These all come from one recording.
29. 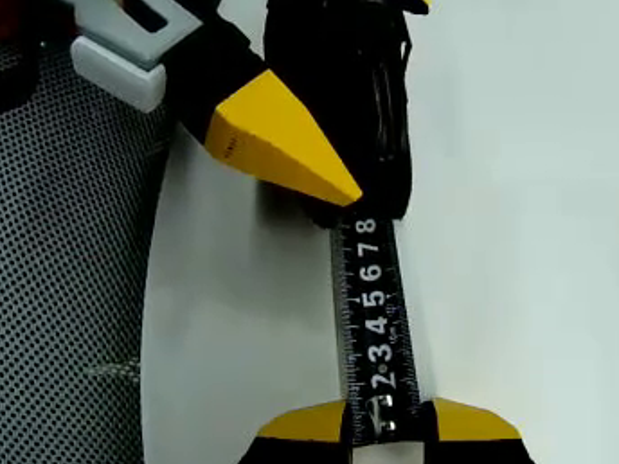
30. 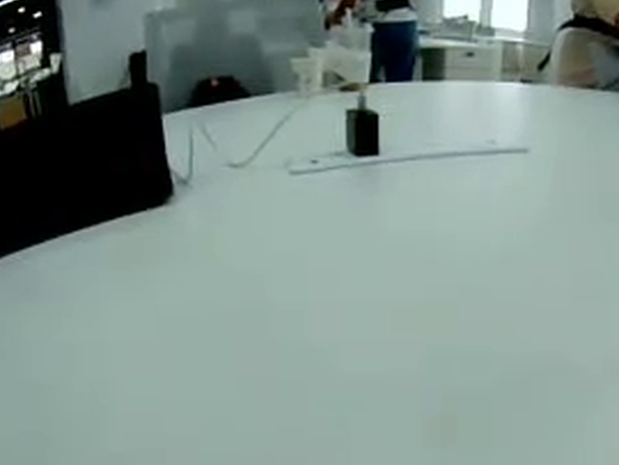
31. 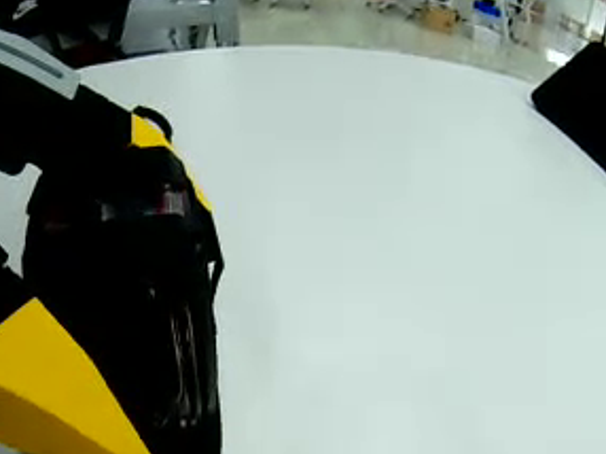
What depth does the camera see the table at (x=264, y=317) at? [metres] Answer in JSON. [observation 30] {"result_m": 0.294}
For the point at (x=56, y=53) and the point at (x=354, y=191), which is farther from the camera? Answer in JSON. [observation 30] {"result": "point at (x=56, y=53)"}
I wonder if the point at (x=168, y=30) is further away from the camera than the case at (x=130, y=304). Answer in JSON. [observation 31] {"result": true}
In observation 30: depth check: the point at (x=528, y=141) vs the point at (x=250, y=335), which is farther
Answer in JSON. {"result": "point at (x=528, y=141)"}
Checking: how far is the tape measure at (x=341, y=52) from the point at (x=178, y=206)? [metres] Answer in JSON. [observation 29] {"result_m": 0.119}
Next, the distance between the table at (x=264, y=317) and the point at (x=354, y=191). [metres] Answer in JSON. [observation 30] {"result_m": 0.215}
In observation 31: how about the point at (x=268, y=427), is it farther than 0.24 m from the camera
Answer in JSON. {"result": false}
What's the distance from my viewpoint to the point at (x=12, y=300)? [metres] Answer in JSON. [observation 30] {"result_m": 0.365}
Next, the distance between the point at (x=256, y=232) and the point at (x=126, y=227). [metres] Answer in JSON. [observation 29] {"result_m": 0.093}
